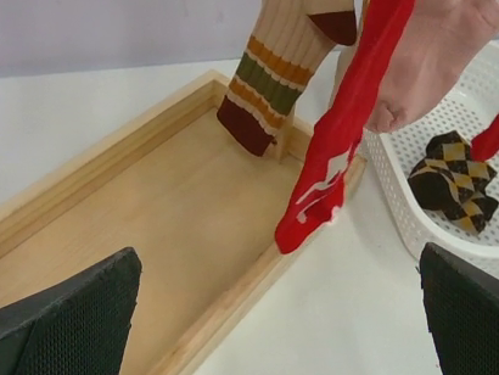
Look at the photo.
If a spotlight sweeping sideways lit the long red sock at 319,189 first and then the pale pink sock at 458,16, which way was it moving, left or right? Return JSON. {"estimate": "right"}
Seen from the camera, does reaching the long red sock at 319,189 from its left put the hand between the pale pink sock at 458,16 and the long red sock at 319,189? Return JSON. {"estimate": "no"}
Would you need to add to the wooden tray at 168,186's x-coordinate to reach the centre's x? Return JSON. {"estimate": "yes"}
